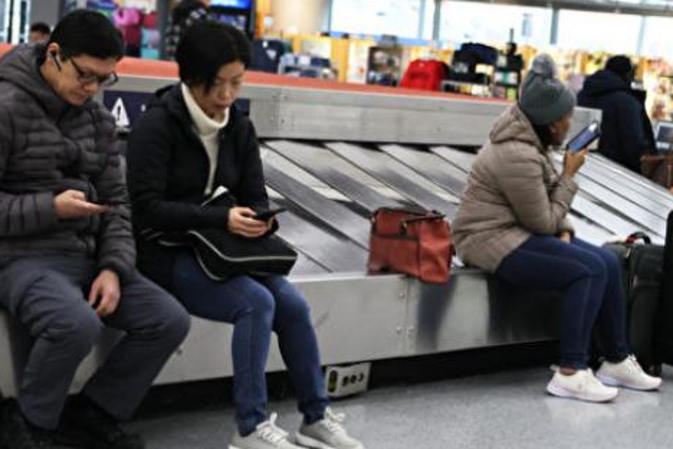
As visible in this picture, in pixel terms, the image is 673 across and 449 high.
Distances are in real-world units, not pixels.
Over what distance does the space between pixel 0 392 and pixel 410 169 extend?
4.04 m

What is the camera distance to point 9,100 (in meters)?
3.86

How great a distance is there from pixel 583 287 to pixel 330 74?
18.0 meters

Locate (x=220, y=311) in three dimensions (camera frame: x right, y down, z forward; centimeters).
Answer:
(-37, 27, 425)

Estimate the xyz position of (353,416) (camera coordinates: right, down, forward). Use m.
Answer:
(0.06, 0.72, 5.03)

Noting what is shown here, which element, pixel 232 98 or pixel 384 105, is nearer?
pixel 232 98

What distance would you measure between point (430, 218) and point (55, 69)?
1.86 m

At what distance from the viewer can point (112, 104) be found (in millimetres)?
6273

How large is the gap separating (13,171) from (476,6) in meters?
24.5

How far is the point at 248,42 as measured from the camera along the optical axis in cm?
428

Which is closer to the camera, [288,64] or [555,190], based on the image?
[555,190]

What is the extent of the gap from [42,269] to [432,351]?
2.23 m

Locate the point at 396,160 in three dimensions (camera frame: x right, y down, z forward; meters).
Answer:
(0.35, -0.38, 7.85)

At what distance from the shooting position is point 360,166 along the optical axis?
7.43 metres

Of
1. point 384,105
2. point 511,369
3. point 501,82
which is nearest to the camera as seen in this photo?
point 511,369

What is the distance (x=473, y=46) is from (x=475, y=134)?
872 centimetres

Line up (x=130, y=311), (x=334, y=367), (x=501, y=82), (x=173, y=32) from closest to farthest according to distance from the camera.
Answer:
(x=130, y=311)
(x=334, y=367)
(x=173, y=32)
(x=501, y=82)

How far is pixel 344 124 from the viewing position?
765cm

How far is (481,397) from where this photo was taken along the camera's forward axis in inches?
220

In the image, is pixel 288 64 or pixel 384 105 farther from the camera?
pixel 288 64

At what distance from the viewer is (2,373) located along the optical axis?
13.4ft

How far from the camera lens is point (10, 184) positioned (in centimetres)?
393

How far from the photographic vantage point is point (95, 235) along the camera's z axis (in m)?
4.17
